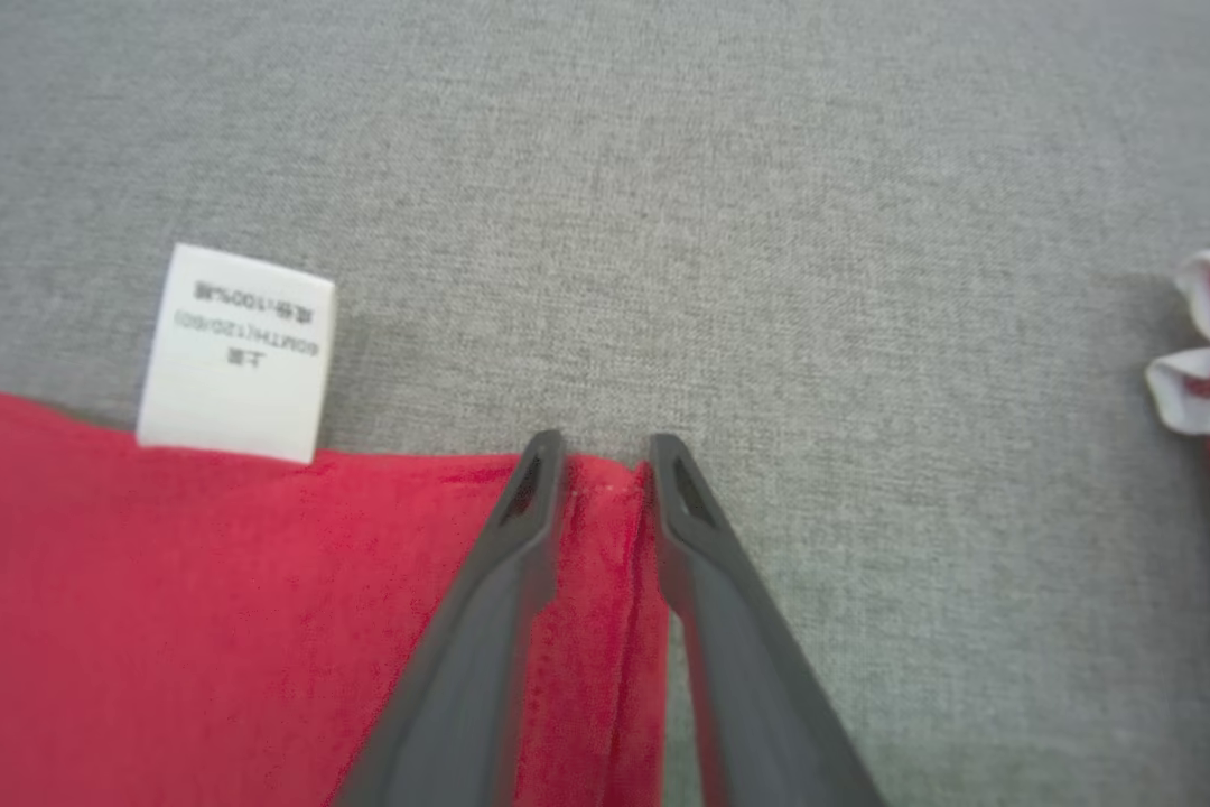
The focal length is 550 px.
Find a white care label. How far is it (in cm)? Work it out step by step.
Position in the image: (234, 388)
Endpoints: (223, 450), (257, 260)
Size in pixels = sqrt((257 - 223)**2 + (450 - 260)**2) = 193 px
Actual size ~ 3.2 cm
Distance from the camera = focal length * actual size / size in pixels = 550 * 3.2 / 193 = 9.1 cm
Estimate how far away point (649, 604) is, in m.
0.09
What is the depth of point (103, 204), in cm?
12.1
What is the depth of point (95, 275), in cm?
11.4
